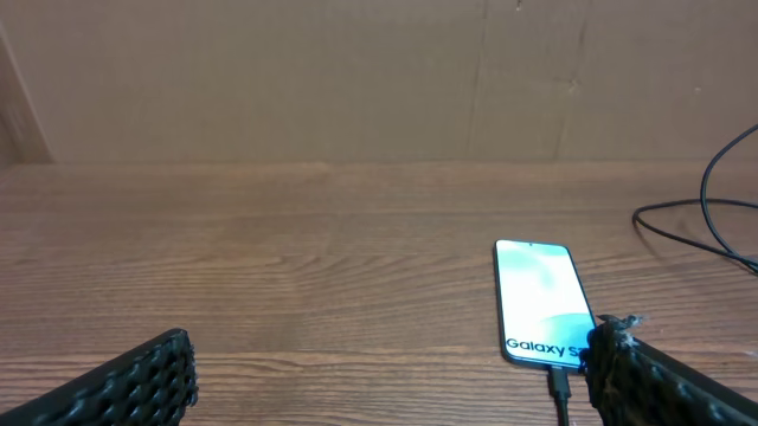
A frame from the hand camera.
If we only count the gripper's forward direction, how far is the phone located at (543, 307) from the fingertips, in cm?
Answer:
18.9
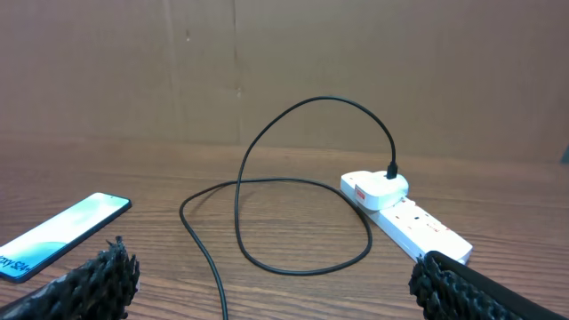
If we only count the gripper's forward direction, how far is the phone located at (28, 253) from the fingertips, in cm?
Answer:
18.5
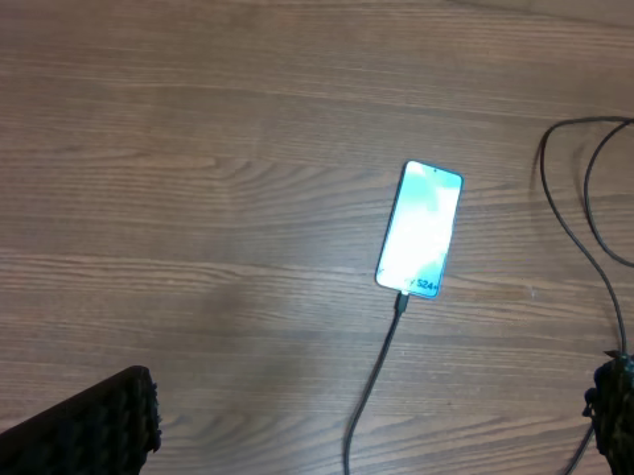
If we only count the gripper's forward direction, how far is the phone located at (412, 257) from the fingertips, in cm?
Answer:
37.4
